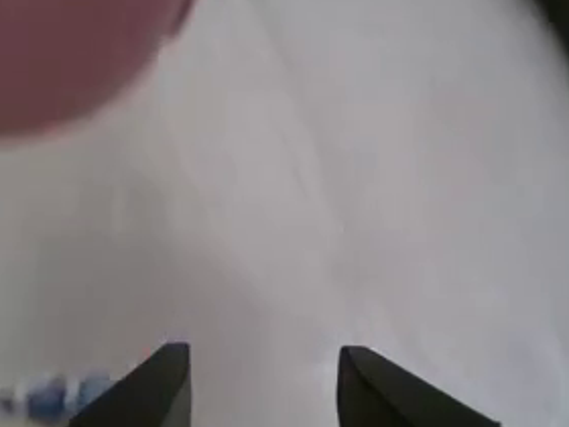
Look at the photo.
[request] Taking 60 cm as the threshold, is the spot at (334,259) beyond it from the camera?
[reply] No
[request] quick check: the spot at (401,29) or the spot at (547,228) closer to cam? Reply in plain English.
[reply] Going with the spot at (547,228).
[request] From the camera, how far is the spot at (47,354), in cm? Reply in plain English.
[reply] Approximately 37.1 cm.
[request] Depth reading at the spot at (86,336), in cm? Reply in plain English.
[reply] Roughly 37.7 cm.
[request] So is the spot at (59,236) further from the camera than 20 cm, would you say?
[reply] Yes
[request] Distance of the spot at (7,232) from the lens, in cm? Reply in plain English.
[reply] Roughly 40.8 cm.
